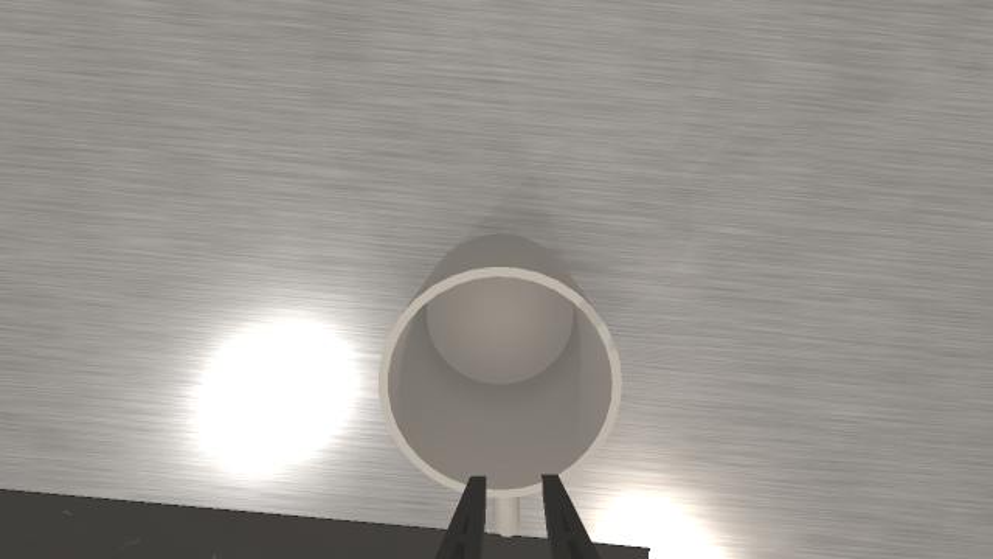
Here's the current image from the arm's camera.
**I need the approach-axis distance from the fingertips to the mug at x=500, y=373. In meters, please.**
roughly 0.141 meters

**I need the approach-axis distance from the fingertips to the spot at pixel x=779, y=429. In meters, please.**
roughly 0.146 meters

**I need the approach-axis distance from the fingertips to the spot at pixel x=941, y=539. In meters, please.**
roughly 0.148 meters

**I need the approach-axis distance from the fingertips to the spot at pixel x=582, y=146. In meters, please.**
roughly 0.145 meters

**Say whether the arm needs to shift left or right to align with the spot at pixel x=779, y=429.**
right

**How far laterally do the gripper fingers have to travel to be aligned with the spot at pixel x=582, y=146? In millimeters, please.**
right by 34 millimeters

